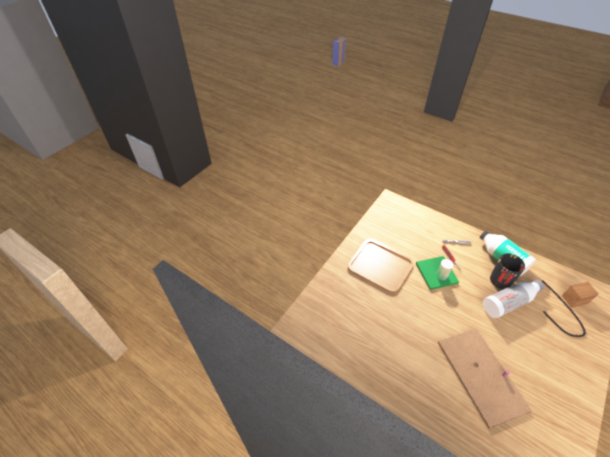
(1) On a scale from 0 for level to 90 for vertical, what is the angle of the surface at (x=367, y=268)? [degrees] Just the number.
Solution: 1
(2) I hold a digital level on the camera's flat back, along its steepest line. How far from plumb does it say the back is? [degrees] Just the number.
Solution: 49
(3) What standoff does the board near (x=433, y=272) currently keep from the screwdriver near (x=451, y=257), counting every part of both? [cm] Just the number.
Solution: 1.5
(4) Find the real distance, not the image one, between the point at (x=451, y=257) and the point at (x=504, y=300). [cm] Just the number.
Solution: 19.6
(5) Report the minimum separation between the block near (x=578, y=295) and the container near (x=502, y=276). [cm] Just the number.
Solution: 12.9
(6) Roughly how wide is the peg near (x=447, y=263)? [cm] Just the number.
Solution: 3.2
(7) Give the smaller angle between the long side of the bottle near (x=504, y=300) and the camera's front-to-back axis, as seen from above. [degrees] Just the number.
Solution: 66
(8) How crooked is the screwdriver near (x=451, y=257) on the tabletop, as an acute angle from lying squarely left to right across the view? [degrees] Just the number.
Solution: 72
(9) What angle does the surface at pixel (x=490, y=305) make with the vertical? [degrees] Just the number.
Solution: 1
